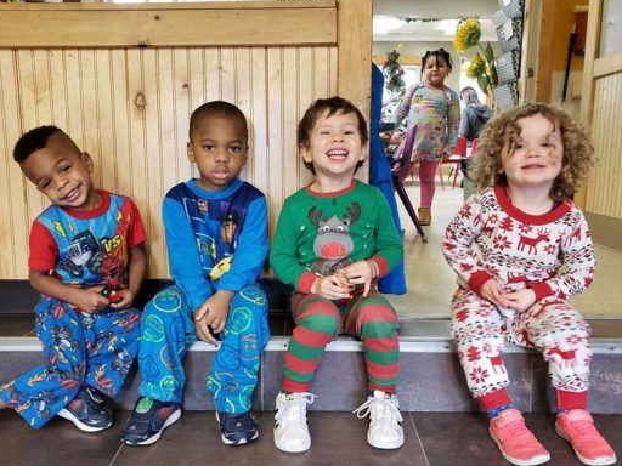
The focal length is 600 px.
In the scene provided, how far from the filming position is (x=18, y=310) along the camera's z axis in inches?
74.5

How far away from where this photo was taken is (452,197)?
271 inches

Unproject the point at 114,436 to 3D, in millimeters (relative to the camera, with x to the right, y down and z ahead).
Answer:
(-481, 499, 1449)

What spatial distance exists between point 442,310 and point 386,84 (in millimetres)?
7698

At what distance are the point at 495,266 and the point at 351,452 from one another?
609 mm

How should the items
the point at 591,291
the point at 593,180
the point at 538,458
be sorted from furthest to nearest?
the point at 593,180, the point at 591,291, the point at 538,458

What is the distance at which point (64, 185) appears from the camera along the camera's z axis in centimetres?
154

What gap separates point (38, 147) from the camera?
1535 mm

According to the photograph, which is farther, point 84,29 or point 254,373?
point 84,29

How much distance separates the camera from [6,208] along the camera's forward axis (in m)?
1.84

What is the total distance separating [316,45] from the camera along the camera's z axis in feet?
5.75

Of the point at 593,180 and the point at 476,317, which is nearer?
the point at 476,317

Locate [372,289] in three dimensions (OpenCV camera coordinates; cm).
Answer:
(17, 15, 161)

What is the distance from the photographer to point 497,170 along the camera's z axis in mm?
1635

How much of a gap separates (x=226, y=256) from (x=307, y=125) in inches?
16.9

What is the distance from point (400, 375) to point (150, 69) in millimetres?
1141

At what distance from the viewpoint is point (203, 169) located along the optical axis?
5.30 feet

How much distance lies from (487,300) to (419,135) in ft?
8.16

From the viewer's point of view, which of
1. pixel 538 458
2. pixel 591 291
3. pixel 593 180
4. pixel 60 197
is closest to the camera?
pixel 538 458

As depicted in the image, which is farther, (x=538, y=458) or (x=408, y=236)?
(x=408, y=236)

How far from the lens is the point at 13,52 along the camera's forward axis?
1773mm

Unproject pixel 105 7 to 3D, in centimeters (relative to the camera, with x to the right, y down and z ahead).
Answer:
(-59, -65, 173)

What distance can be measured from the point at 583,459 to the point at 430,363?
0.43 metres
